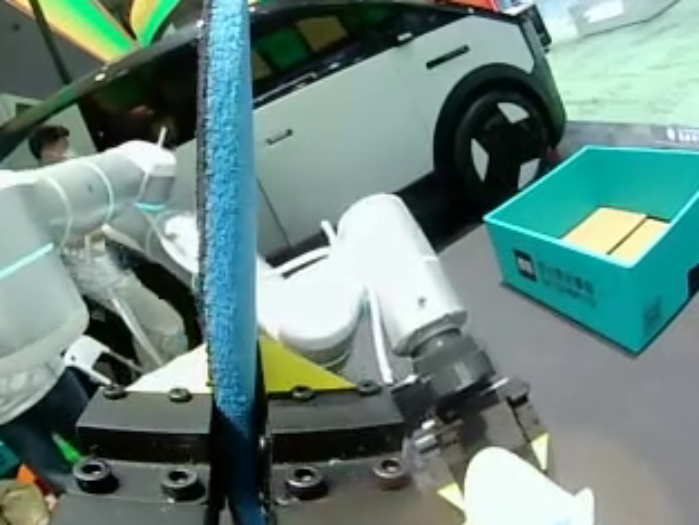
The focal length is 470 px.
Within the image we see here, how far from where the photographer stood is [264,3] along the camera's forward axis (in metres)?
2.42

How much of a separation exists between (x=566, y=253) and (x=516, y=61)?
8.933 feet

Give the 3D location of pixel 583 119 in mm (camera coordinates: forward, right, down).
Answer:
(3682, 2120, -1111)

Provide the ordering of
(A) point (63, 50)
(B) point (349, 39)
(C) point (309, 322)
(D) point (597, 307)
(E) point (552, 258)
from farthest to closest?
(A) point (63, 50) → (B) point (349, 39) → (E) point (552, 258) → (D) point (597, 307) → (C) point (309, 322)

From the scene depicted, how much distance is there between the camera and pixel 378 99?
2655 mm

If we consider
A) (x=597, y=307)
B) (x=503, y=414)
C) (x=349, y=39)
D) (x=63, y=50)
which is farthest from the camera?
(x=63, y=50)

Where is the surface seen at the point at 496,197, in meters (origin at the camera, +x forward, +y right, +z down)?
(3.059, 0.997, -0.392)

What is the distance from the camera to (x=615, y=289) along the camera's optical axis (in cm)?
54.8

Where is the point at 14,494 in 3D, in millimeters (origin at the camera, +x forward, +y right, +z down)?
(1354, -1197, 999)

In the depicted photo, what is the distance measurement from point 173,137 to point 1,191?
241.6 cm

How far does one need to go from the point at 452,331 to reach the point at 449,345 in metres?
0.03

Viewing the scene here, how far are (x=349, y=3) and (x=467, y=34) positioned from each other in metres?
0.79

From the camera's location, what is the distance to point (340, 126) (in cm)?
263.7

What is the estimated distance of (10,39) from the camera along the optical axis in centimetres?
471.8

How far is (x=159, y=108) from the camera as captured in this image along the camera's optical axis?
2.48 metres

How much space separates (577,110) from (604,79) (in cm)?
75.1

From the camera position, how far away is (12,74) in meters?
4.90

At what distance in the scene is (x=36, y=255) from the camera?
35.3 centimetres

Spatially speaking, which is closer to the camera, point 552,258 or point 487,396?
point 487,396

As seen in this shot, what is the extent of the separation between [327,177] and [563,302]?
2.15 m

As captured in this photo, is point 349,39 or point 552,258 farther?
point 349,39

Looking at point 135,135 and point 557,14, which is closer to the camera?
point 135,135

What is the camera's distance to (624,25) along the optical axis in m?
5.35
